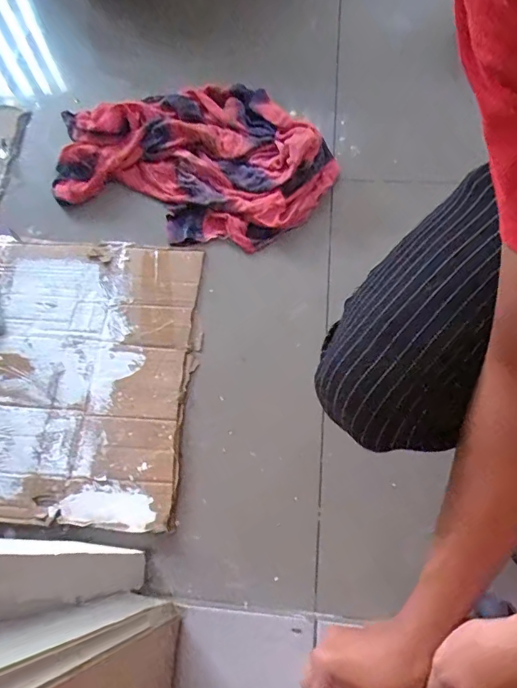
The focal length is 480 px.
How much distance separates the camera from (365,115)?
0.918 metres

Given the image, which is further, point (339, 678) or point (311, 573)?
point (311, 573)

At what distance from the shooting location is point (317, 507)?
55.1 centimetres

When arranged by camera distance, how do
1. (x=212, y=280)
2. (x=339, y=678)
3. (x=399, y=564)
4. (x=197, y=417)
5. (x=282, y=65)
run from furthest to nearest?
(x=282, y=65), (x=212, y=280), (x=197, y=417), (x=399, y=564), (x=339, y=678)

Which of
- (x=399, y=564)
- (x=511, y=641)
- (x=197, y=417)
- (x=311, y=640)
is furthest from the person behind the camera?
(x=197, y=417)

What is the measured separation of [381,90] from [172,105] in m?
0.420

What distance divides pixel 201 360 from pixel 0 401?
26.0 centimetres

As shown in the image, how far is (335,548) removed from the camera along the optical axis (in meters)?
0.535

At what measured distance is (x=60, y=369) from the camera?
0.621m

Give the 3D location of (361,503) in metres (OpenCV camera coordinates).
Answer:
(0.118, 0.184, 0.550)

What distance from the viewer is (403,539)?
0.530 m

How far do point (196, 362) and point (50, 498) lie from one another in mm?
235

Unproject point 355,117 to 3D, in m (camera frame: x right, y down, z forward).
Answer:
(0.184, -0.430, 0.904)

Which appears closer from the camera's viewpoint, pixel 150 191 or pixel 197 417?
pixel 197 417

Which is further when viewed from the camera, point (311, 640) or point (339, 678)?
point (311, 640)

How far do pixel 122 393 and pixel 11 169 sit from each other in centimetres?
44.8

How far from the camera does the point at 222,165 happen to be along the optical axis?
73.0cm

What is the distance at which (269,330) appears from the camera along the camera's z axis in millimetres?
643

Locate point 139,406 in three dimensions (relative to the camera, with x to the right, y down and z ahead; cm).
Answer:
(-15.0, 7.8, 60.1)

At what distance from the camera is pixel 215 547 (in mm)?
537

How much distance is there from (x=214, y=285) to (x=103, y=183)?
259mm

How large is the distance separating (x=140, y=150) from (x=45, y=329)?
1.044ft

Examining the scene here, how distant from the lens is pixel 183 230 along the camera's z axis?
706mm
